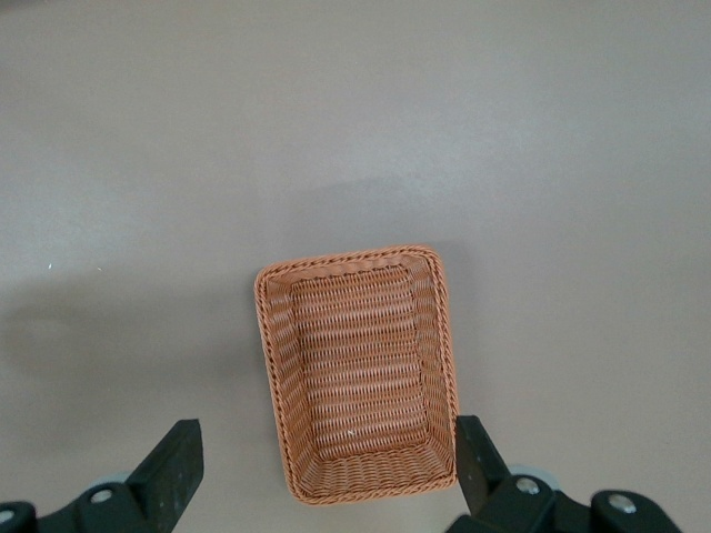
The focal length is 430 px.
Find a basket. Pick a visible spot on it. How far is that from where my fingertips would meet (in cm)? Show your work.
Where the fingertips would meet: at (329, 424), depth ≈ 16.4 cm
Basket: at (353, 324), depth ≈ 60.6 cm
Ahead = object depth − fingertip depth = 60.6 − 16.4 = 44.2 cm
Right of the fingertips ≈ 0.5 cm
Down from the fingertips ≈ 2.0 cm
Straight-line distance = √(ahead² + right² + down²) = √(44.2² + 0.5² + 2.0²) = 44.2 cm
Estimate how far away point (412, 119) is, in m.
0.578
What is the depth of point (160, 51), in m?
0.570
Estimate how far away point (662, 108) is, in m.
0.572
